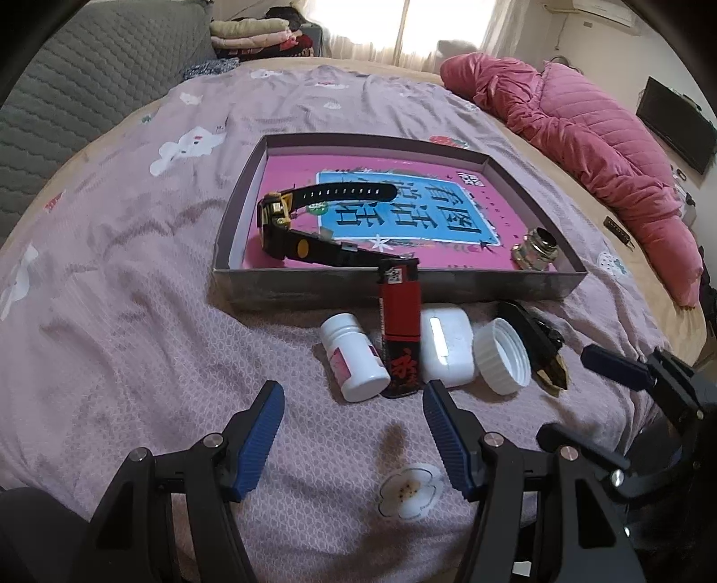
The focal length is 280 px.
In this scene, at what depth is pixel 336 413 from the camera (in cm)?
14.2

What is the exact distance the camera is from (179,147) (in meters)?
0.29

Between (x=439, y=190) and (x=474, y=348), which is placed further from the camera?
(x=439, y=190)

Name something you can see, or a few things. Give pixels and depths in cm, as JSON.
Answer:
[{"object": "white bottle", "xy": [356, 357], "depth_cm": 14.4}, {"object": "tray", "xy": [343, 285], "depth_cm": 16.1}]

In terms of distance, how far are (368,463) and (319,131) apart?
16.93 inches

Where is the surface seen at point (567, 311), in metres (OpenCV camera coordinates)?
(0.203, -0.002, 0.207)

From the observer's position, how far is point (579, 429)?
142mm

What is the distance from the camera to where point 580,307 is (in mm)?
210

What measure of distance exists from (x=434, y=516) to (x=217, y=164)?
384mm

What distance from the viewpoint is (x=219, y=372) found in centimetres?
14.0

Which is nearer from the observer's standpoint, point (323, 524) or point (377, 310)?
point (323, 524)

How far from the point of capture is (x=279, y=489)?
11.4cm

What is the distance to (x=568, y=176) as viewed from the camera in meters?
0.52

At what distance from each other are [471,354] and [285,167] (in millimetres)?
263

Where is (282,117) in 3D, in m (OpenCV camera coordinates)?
(-0.127, -0.339, 0.376)

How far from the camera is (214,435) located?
74mm

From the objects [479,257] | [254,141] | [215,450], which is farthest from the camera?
[254,141]

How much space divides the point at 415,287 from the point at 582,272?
0.18 m
